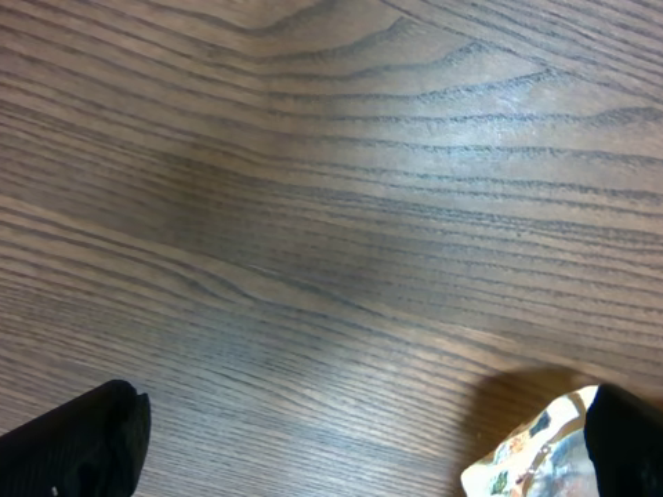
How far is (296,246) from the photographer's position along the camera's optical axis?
0.203m

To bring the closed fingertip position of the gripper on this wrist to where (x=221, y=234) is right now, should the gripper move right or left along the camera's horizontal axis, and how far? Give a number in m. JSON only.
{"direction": "left", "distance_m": 0.053}

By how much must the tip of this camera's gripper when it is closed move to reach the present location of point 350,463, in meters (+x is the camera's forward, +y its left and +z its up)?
(0.134, -0.005, -0.076)

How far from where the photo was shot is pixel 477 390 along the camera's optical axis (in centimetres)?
21.7

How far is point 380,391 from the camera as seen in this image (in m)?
0.219

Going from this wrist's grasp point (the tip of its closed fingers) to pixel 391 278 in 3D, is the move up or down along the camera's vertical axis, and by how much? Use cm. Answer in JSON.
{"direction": "up", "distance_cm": 2.1}

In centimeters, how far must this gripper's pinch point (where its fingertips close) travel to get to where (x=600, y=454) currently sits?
5.1

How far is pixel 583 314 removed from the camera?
0.673 ft

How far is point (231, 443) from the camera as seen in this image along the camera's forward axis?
0.752 ft

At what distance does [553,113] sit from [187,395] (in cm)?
21.3

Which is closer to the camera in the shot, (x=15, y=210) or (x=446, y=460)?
(x=15, y=210)

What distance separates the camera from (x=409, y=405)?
0.220 metres

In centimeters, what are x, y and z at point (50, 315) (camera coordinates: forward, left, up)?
(21.5, 13.1, -3.1)

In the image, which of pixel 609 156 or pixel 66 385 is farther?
pixel 66 385

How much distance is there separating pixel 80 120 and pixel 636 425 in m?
0.215

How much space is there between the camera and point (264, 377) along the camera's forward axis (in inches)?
8.63

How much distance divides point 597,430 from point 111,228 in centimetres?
19.7

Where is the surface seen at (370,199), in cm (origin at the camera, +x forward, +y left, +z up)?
(19.6, -1.7, 2.1)

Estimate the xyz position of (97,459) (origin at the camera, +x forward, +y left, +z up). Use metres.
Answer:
(0.084, 0.043, -0.039)

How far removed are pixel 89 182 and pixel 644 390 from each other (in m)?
0.280

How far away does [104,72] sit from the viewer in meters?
0.188

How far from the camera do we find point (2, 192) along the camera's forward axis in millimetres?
202

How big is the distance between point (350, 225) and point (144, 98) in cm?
10.1

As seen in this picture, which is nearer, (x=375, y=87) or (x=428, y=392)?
(x=375, y=87)

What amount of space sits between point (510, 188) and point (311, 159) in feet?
0.288
